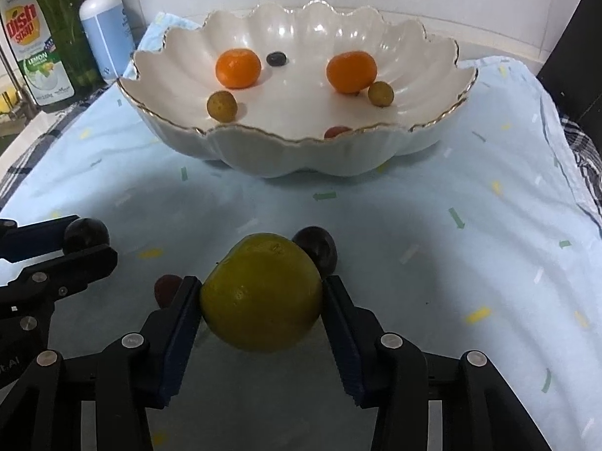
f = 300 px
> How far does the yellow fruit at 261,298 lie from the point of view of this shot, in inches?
3.8 in
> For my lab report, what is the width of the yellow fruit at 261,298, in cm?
4.0 cm
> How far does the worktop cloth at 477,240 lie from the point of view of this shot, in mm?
153 mm
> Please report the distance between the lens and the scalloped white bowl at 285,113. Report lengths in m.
0.250 m
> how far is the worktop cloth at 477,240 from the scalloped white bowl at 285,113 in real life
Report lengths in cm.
17.9 cm
